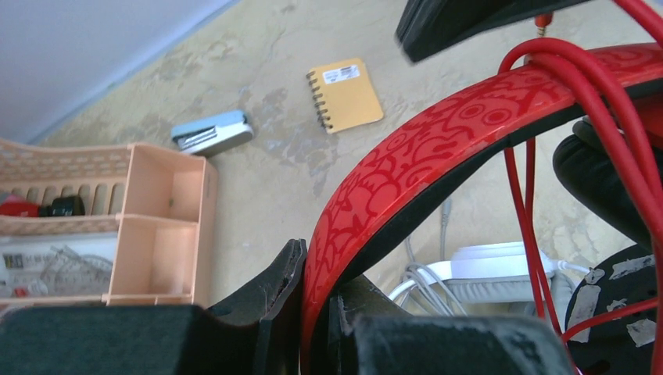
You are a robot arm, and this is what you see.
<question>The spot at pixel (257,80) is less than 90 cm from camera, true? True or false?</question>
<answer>True</answer>
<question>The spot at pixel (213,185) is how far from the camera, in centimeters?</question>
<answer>Looks like 42.7 cm.</answer>
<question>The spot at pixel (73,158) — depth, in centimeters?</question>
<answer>Around 39.4 cm.</answer>
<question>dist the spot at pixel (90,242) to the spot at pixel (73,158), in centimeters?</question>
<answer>Straight line: 10.1 cm.</answer>
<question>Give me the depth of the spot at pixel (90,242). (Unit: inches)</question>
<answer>15.4 in or so.</answer>
